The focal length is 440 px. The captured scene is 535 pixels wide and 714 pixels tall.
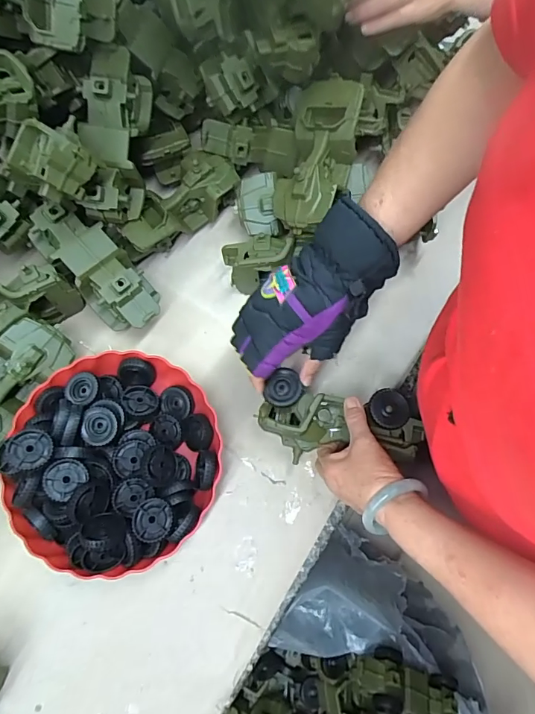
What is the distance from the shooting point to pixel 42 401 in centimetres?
52.0

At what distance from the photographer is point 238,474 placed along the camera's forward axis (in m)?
0.53

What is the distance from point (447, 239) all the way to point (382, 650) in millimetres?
669

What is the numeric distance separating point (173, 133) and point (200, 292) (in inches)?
8.84

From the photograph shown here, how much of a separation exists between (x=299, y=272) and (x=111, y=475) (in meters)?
0.30

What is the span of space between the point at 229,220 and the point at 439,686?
0.82 meters

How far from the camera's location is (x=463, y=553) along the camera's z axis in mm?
332

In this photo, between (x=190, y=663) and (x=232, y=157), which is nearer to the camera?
(x=190, y=663)

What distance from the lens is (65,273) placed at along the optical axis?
0.56 m

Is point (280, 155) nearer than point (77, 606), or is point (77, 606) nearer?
point (77, 606)

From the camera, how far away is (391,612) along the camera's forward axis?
0.82 m

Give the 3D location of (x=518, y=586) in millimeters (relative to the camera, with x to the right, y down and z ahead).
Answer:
(172, 157, 299)

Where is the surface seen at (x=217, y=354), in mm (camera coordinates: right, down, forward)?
(-65, -3, 578)

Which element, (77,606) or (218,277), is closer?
(77,606)

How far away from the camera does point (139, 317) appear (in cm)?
54.2

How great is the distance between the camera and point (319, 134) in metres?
0.52

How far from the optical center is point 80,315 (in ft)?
1.96

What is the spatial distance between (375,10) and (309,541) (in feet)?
1.91

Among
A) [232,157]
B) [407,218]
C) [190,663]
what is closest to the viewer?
[407,218]

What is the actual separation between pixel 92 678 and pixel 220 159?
0.64 m

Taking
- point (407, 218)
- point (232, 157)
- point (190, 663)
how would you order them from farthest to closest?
1. point (232, 157)
2. point (190, 663)
3. point (407, 218)

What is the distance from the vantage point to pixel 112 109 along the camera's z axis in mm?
502

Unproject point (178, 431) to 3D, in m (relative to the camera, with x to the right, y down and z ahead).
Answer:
(-0.108, 0.090, 0.529)
